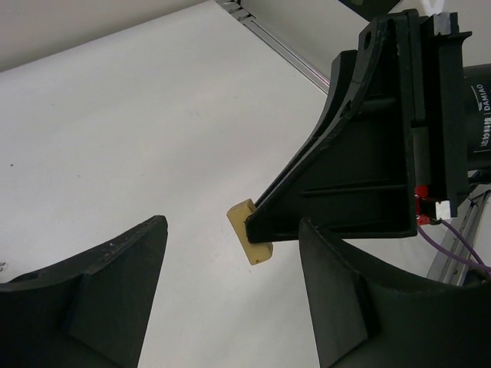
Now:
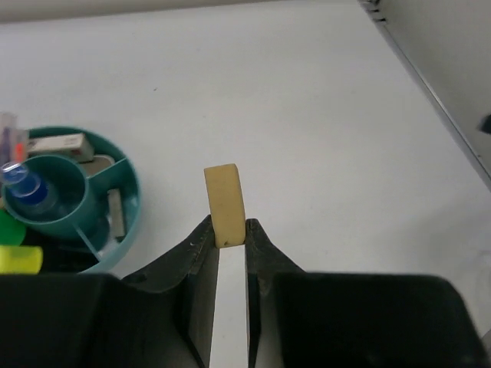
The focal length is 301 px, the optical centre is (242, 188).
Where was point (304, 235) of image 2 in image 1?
[222, 262]
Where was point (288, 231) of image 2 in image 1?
[203, 264]
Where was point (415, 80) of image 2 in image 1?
[294, 65]
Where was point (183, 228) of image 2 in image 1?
hidden
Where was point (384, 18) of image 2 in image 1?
[250, 14]
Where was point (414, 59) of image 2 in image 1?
[290, 43]
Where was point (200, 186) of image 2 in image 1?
hidden
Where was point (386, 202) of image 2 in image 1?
hidden
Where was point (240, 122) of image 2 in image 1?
[121, 167]
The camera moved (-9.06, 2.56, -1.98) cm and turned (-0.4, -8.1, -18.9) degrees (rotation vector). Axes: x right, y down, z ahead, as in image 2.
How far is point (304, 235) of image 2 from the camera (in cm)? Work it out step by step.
Match in image 1: (222, 262)
Lens distortion: small
Corrected for the turn = (222, 262) rotated by (0.4, 8.1, 18.9) degrees = (241, 256)
Parallax in x = 241 - 304 = -63 px
Pixels from centre = 241 - 242 = -1 px
Depth = (focal length * move right - pixels from centre * move ahead) / parallax = (301 * (-9.06) - (-1) * (-1.98)) / (-63) = (-2727.06 - 1.98) / (-63) = -2729.04 / (-63) = 43.3 cm
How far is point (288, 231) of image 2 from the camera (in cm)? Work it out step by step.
Match in image 1: (203, 264)
Lens distortion: small
Corrected for the turn = (203, 264) rotated by (0.4, 8.1, 18.9) degrees = (223, 251)
Parallax in x = 223 - 288 = -65 px
Pixels from centre = 223 - 242 = -19 px
Depth = (focal length * move right - pixels from centre * move ahead) / parallax = (301 * (-9.06) - (-19) * (-1.98)) / (-65) = (-2727.06 - 37.62) / (-65) = -2764.68 / (-65) = 42.5 cm
